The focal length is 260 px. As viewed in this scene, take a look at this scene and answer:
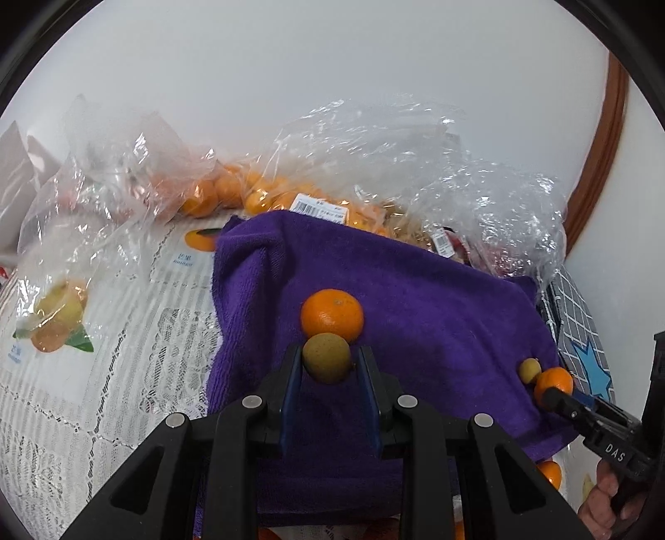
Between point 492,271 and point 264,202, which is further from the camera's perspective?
point 492,271

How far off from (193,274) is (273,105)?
243 mm

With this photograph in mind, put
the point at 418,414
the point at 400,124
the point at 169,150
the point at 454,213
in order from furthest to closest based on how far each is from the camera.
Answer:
1. the point at 454,213
2. the point at 400,124
3. the point at 169,150
4. the point at 418,414

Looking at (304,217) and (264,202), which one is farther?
(264,202)

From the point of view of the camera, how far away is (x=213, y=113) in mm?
254

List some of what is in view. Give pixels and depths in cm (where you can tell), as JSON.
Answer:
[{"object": "purple towel", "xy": [437, 316], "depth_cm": 22.7}, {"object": "loose orange", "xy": [333, 315], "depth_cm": 15.3}, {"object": "lace tablecloth", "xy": [104, 374]}, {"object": "small brownish-green fruit", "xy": [326, 358], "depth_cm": 11.3}]

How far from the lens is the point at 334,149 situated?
0.275 m

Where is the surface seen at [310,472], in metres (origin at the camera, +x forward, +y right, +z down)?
(0.102, -0.009, 0.092)

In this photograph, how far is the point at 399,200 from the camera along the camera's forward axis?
30.6 centimetres

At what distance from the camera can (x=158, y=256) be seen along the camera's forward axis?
0.179 metres

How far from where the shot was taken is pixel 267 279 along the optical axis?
169mm

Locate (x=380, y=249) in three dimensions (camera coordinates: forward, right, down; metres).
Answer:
(0.237, 0.049, -0.036)

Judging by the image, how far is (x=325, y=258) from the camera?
0.743 feet

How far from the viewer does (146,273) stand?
0.536 ft

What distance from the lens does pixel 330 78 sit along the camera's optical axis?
0.250m

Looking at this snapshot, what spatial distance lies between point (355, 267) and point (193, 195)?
0.173 metres

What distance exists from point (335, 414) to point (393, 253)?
0.532 feet

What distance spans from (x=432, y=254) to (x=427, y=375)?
0.132 meters
